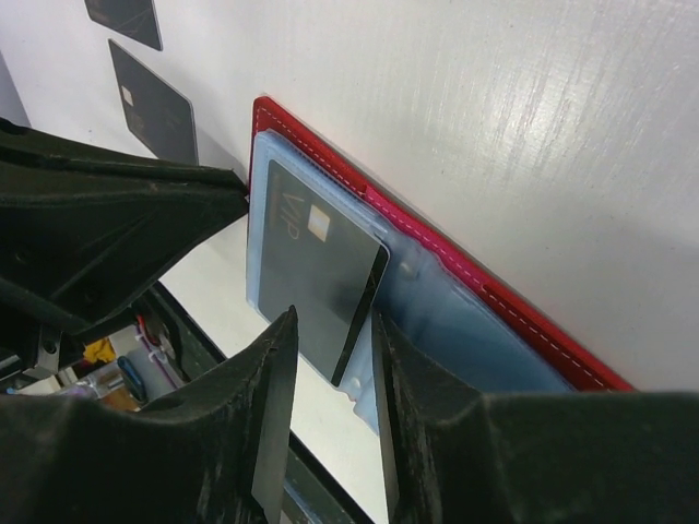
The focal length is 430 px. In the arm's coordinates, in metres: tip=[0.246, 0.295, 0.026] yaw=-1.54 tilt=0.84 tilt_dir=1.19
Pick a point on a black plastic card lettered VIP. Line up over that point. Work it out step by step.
Black plastic card lettered VIP: at (132, 19)
Going straight down, the gripper lands at: (347, 313)
Gap right in the picture ≈ -0.146 m
Gap up in the picture ≈ 0.088 m
Picture right, in the arm's axes = (cos(yaw), sin(yaw)) = (cos(-1.54), sin(-1.54)) = (0.031, -1.000)
Picture up, in the arm's axes = (-sin(yaw), cos(yaw)) = (1.000, 0.031)
Move = gap right × picture right + gap up × picture up = -0.146 × (0.031, -1.000) + 0.088 × (1.000, 0.031) = (0.083, 0.149) m
Goal = tip + move = (0.246, 0.295) + (0.083, 0.149) = (0.329, 0.444) m
Length of the move = √(0.083² + 0.149²) = 0.171 m
Lined up already (within 0.02 m)? 0.171 ≥ 0.02, so no
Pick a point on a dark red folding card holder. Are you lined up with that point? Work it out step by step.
Dark red folding card holder: at (583, 370)
Going straight down, the gripper lands at: (347, 313)
Gap right in the picture ≈ 0.074 m
Gap up in the picture ≈ 0.022 m (measured in the arm's xy plane; from this camera angle, the point appears below the landing spot)
Picture right, in the arm's axes = (cos(yaw), sin(yaw)) = (cos(-1.54), sin(-1.54)) = (0.031, -1.000)
Picture up, in the arm's axes = (-sin(yaw), cos(yaw)) = (1.000, 0.031)
Move = gap right × picture right + gap up × picture up = 0.074 × (0.031, -1.000) + 0.022 × (1.000, 0.031) = (0.024, -0.073) m
Goal = tip + move = (0.246, 0.295) + (0.024, -0.073) = (0.270, 0.222) m
Length of the move = √(0.024² + (-0.073)²) = 0.077 m
Lined up (within 0.02 m)? 0.077 ≥ 0.02, so no
